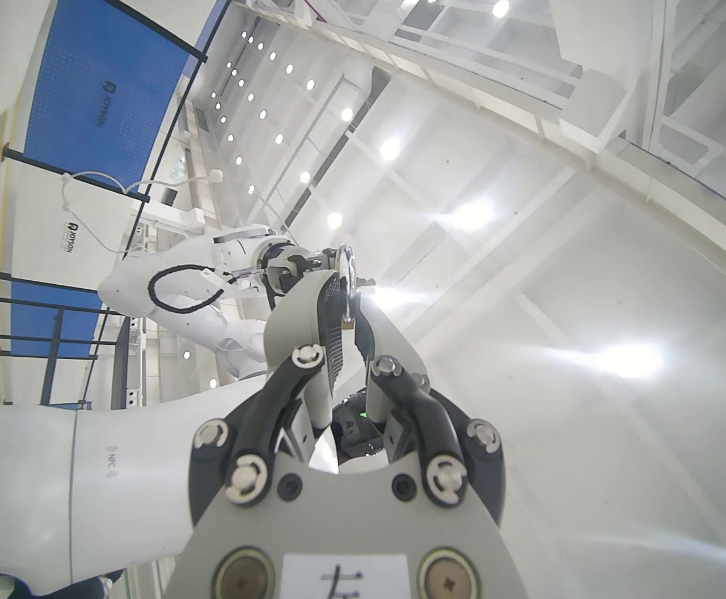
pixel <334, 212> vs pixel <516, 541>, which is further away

pixel <334, 212>

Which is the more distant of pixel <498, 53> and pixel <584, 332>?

pixel <498, 53>

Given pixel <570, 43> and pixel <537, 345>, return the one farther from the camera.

pixel <537, 345>

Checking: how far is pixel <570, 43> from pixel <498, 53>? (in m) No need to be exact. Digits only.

4.8

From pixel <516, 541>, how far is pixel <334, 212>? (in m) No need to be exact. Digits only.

10.4

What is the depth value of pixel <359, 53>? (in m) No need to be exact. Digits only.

9.0

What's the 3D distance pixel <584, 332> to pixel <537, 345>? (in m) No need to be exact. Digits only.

0.9

